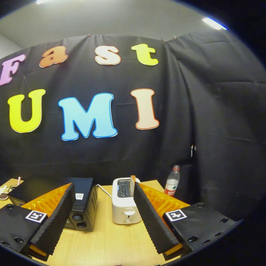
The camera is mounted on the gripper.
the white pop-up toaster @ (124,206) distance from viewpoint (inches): 13.2
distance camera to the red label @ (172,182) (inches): 20.6
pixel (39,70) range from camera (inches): 22.2
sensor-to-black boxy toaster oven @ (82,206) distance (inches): 10.3
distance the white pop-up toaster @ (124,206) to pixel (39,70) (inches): 42.0
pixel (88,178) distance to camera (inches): 18.3
